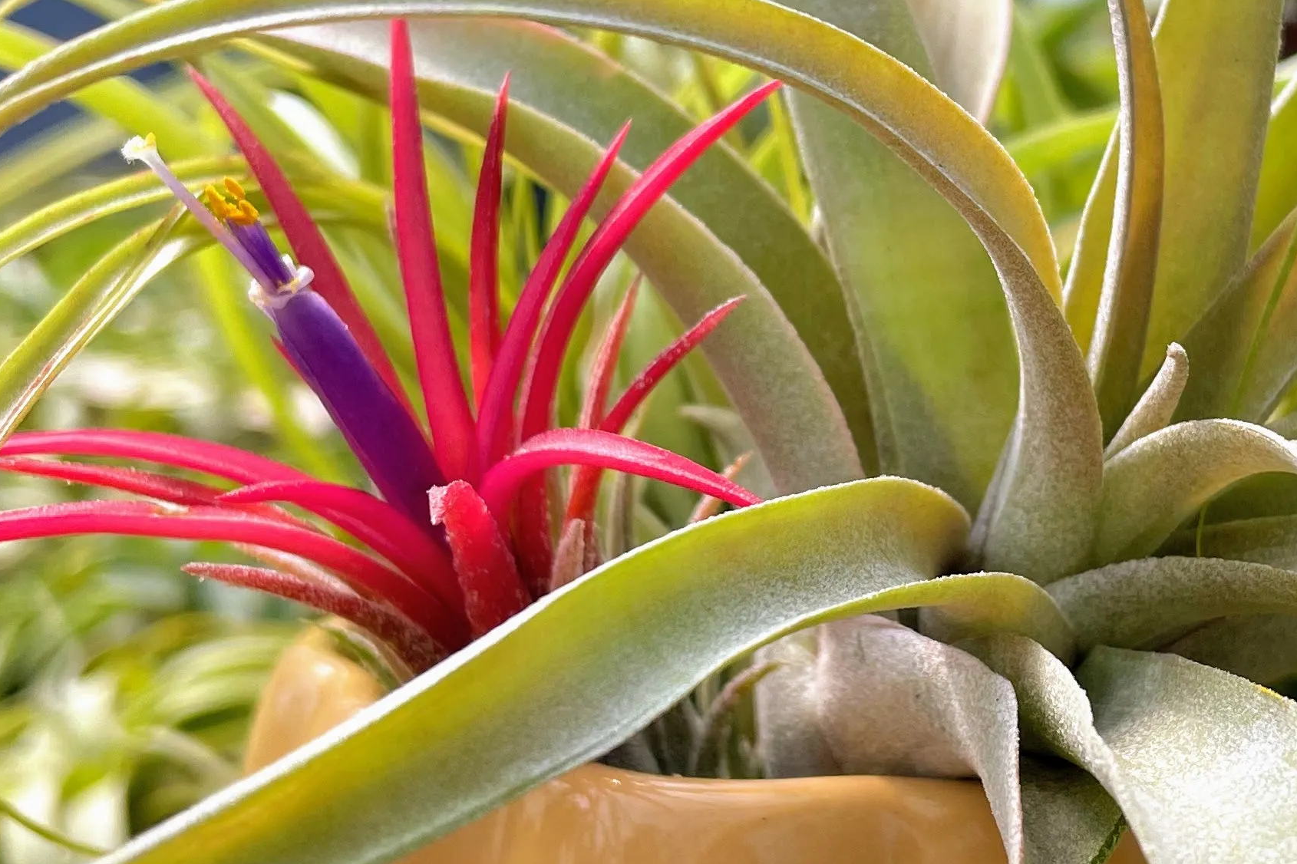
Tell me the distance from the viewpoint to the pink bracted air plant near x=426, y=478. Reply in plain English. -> The camera's distance to the pink bracted air plant near x=426, y=478 comes out to 24.5cm.
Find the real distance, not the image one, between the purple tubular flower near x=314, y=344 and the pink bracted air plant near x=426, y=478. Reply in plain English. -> The distance from the purple tubular flower near x=314, y=344 to the pink bracted air plant near x=426, y=478 is 2.1cm.
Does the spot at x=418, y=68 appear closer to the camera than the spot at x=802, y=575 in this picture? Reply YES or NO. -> NO
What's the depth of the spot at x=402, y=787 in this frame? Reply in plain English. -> Looking through the camera, the spot at x=402, y=787 is about 18.1cm away.
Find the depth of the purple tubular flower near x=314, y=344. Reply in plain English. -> From the viewpoint of this photo, the purple tubular flower near x=314, y=344 is 23.2cm away.
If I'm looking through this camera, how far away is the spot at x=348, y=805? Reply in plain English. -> The camera is separated from the spot at x=348, y=805 by 17.9cm.
